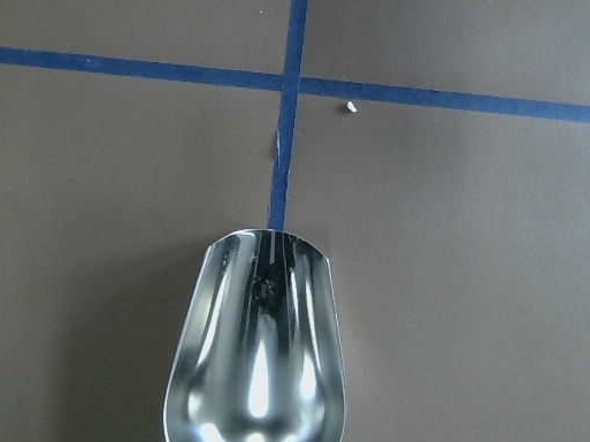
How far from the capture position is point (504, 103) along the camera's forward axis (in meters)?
0.33

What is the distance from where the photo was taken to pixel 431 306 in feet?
1.07

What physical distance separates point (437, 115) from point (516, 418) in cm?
19.1

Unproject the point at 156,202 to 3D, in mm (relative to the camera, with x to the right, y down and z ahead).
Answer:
(-84, -12, 320)

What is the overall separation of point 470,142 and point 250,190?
0.14 metres

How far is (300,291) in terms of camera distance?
30.8cm

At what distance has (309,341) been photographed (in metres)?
0.30

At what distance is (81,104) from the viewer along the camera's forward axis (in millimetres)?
318

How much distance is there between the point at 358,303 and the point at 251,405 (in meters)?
0.09

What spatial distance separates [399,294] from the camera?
32.6 cm

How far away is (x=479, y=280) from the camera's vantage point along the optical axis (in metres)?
0.33

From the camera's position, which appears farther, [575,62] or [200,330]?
[575,62]

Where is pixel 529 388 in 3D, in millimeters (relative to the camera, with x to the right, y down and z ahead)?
(143, 102, 329)

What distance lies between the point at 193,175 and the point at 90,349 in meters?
0.12

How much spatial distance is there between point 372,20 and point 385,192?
0.345 ft

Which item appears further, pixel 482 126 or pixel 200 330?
pixel 482 126

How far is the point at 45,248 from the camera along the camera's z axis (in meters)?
0.32

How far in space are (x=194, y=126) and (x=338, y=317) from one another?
14.5 centimetres

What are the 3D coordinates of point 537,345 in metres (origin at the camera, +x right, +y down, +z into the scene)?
(0.148, 0.076, 0.329)

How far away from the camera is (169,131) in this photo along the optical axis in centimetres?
32.0

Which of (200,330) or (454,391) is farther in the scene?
(454,391)
